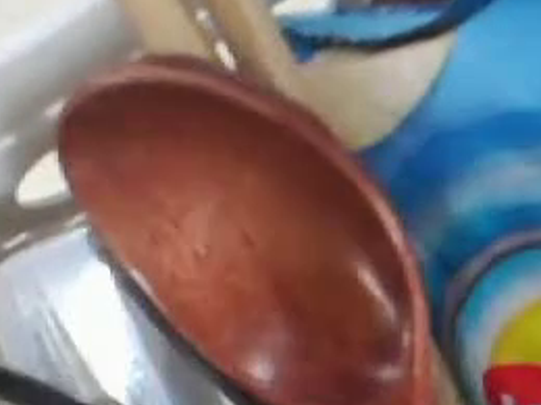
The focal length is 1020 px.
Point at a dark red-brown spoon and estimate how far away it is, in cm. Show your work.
Position in the image: (263, 250)
Edge pixels: (261, 400), (413, 258)
Size in pixels = sqrt((413 - 261)**2 + (400 - 258)**2) = 208 px
True size ~ 2.5 cm
Depth = focal length * true size / size in pixels = 1020 * 2.5 / 208 = 12.3 cm
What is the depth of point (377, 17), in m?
0.120
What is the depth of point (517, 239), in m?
0.115
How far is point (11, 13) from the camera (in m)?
0.207
